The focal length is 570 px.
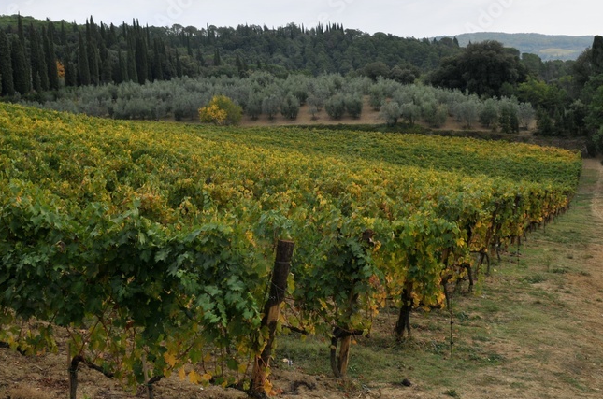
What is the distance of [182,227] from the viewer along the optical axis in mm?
5777

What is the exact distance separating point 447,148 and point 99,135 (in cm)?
3934

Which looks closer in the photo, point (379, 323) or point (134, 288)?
point (134, 288)

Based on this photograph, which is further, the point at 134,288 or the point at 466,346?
the point at 466,346

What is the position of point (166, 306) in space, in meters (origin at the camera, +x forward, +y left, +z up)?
(4.96, 1.17, -0.92)

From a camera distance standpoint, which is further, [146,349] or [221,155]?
[221,155]

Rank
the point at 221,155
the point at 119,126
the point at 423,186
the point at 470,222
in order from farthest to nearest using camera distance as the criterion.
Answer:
the point at 119,126
the point at 221,155
the point at 423,186
the point at 470,222

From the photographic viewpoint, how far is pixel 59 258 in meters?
5.22

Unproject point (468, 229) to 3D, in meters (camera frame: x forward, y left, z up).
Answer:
(12.27, -3.46, -0.61)

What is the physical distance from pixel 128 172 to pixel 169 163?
1.76 metres

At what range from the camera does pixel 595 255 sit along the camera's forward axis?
19145 mm

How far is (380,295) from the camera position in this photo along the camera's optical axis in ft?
26.9

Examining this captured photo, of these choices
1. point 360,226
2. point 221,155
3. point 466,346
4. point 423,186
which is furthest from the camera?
point 221,155

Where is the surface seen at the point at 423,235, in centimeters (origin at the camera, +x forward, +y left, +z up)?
(901, -185, -55)

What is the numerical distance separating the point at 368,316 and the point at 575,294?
23.6 feet

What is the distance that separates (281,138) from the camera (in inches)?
1980

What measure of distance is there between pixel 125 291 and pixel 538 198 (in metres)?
19.5

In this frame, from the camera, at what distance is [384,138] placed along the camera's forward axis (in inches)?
2315

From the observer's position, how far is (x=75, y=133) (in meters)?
19.3

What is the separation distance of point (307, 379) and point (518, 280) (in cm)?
900

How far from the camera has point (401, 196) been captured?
13.8 metres

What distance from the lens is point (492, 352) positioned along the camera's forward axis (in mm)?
9078

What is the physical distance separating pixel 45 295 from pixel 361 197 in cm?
881
